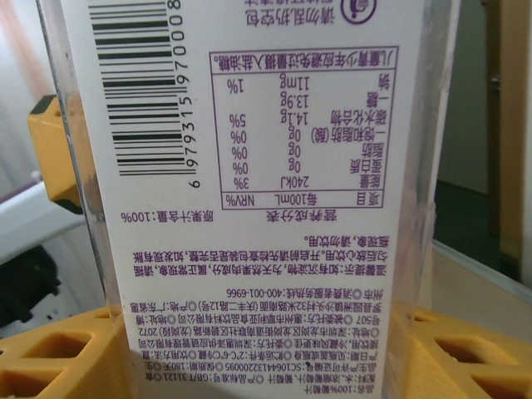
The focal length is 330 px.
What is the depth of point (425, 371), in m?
0.068
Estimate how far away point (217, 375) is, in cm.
6.8
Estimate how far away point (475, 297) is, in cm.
68.4
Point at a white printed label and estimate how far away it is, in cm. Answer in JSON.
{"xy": [248, 120], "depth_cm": 5.3}
